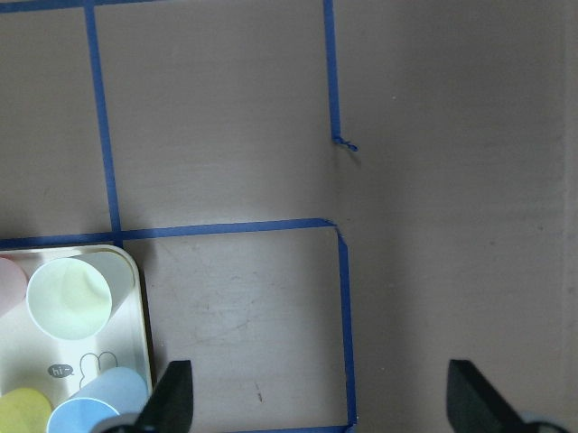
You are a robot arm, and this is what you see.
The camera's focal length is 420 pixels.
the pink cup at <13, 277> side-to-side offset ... left: 283 mm
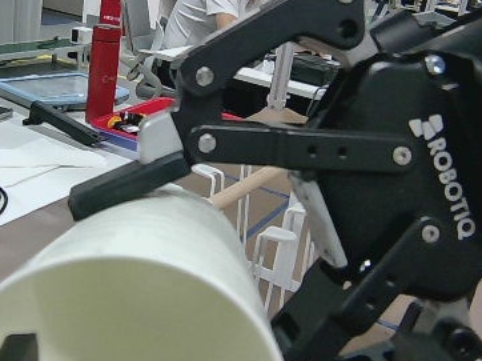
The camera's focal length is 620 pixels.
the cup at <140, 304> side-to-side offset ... left: 21 mm
